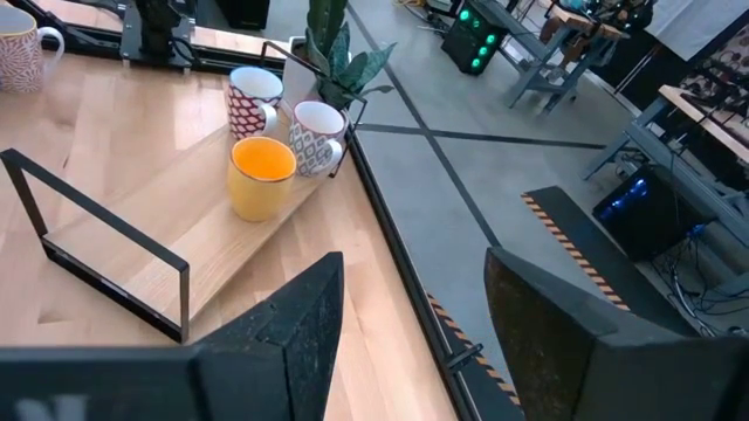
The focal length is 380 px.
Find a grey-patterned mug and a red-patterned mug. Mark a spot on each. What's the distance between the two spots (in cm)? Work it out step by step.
Grey-patterned mug: pixel (313, 138), depth ≈ 57.4 cm
Red-patterned mug: pixel (249, 102), depth ≈ 57.2 cm
Gap across the image ≈ 11.0 cm
Depth gap = 57.4 - 57.2 = 0.2 cm
Straight-line distance = sqrt(gap across the image^2 + depth gap^2) = sqrt(11.0^2 + 0.2^2) = 11.0 cm
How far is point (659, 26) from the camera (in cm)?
367.8
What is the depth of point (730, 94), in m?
2.237
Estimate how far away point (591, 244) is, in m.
2.287
